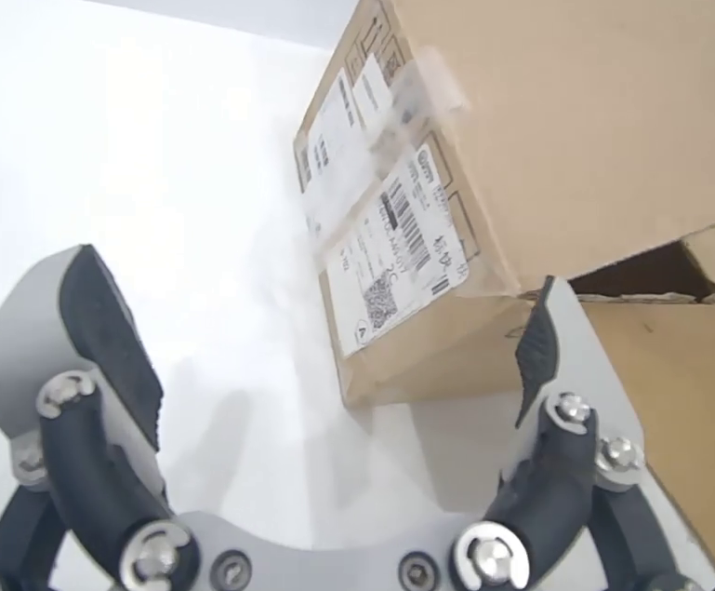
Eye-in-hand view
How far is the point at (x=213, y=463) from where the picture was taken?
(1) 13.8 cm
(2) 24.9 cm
(2) 24.9 cm

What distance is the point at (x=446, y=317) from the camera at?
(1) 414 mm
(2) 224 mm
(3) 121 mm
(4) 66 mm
(2) 224 mm

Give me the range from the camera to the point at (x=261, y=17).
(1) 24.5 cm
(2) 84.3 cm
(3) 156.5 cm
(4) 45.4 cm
(3) 156.5 cm

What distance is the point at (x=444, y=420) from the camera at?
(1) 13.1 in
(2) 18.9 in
(1) 13.1 in

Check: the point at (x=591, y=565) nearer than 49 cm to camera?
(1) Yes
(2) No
(1) Yes

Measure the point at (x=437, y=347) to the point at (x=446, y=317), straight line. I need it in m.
0.017 m

